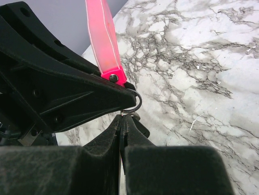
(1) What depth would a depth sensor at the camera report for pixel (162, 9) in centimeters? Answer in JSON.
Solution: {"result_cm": 47.6}
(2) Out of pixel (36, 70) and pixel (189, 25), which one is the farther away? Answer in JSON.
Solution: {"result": "pixel (189, 25)"}
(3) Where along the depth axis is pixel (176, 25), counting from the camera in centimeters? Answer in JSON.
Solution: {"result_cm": 41.0}
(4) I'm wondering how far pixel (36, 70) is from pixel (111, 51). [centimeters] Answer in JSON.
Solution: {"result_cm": 5.8}
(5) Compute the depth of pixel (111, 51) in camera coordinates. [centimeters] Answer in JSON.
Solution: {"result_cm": 12.6}
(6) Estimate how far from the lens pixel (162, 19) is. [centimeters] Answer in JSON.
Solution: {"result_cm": 45.2}
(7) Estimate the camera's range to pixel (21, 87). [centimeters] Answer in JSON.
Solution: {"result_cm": 11.7}
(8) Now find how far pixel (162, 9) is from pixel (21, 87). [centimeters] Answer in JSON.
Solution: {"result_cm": 47.8}
